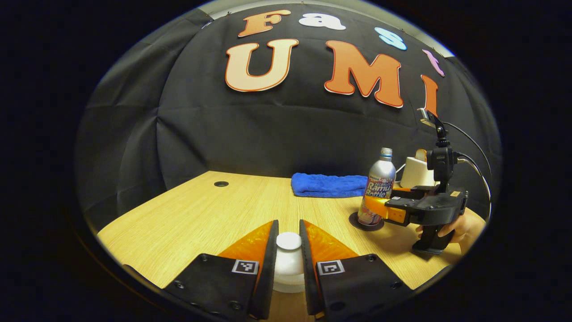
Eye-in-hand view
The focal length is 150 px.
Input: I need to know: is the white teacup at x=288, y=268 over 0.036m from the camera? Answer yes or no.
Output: yes
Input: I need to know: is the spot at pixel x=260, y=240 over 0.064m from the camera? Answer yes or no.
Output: yes
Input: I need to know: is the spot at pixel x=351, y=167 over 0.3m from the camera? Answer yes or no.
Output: yes
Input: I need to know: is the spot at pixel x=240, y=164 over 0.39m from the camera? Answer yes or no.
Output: yes
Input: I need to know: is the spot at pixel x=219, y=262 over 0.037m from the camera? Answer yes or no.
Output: yes
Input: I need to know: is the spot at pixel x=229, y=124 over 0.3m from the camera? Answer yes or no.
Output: yes
